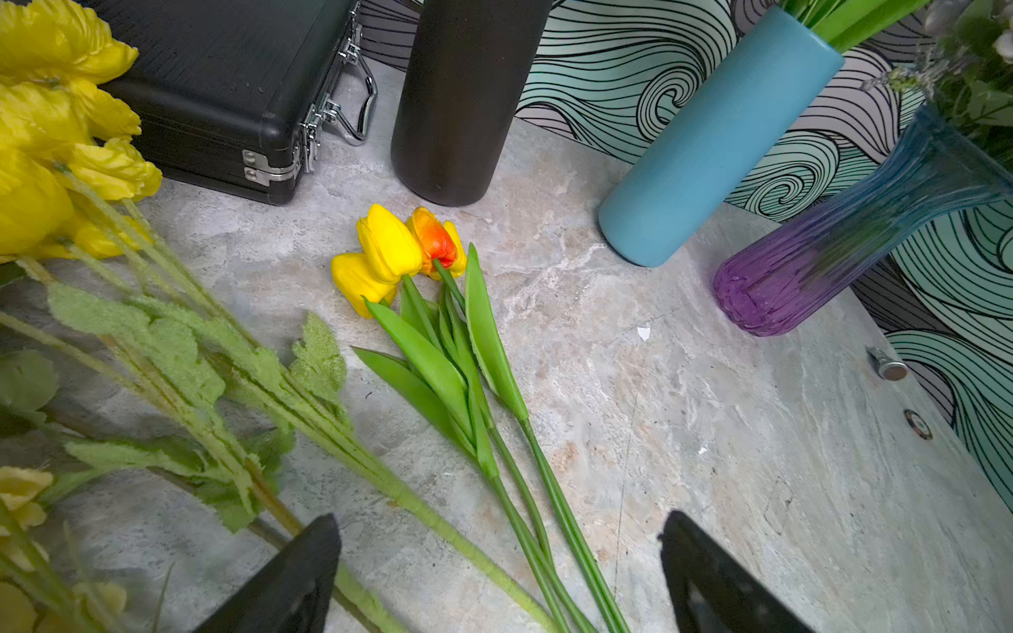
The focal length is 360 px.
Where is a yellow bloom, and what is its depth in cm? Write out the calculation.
Pixel: (392, 249)
Endpoints: (363, 251), (411, 234)
Span in pixels = √((411 − 363)² + (251 − 234)²) = 51 px
Actual span ≈ 3.1 cm
Depth = focal length × actual span ÷ span in pixels = 360 × 3.1 ÷ 51 = 21.9 cm
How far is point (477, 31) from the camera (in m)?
0.238
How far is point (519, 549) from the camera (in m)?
0.218
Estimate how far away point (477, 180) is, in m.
0.338
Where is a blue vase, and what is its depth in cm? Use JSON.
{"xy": [775, 71], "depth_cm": 27.4}
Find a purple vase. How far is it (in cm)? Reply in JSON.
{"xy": [775, 282], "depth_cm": 39.9}
